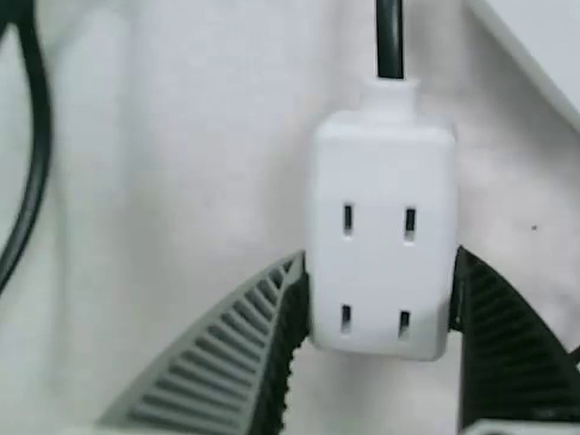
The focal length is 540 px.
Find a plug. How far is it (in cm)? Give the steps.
Position in the image: (381, 212)
Opposite edges: (378, 353), (386, 80)
Size in the image = √((386 - 378)² + (353 - 80)²) = 273 px
Real size ≈ 5.4 cm
Distance from the camera = focal length × real size / size in the image = 540 × 5.4 / 273 = 10.7 cm
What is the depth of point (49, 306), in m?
0.180
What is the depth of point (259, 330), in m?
0.097
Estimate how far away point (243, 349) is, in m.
0.093
